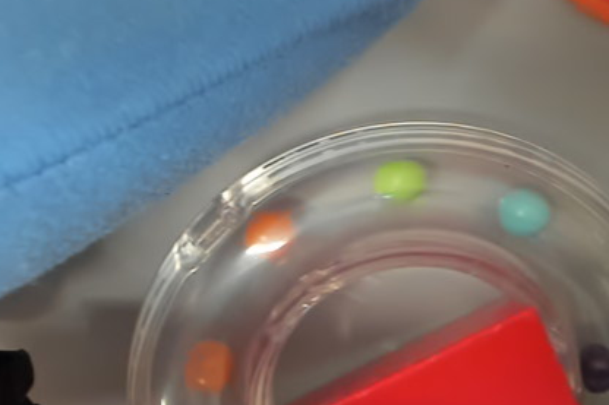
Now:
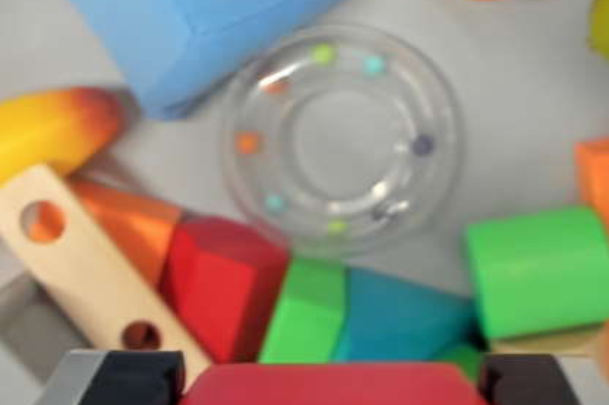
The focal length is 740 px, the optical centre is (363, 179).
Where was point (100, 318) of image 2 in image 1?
out of view
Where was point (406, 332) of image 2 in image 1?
out of view
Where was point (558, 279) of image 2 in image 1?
out of view
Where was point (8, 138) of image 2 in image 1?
out of view
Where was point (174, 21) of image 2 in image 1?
out of view
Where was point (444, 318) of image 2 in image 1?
out of view
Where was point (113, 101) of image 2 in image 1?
out of view
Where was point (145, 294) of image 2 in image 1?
out of view
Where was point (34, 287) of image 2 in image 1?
out of view
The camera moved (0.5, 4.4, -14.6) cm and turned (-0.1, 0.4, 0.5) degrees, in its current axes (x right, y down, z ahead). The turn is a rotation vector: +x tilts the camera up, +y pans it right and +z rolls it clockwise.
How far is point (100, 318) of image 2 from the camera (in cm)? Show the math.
Same point in image 1: out of view, so can't triangulate
Depth ≈ 24.0 cm
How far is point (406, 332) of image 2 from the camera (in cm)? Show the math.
Same point in image 1: out of view, so can't triangulate
Depth ≈ 24.9 cm
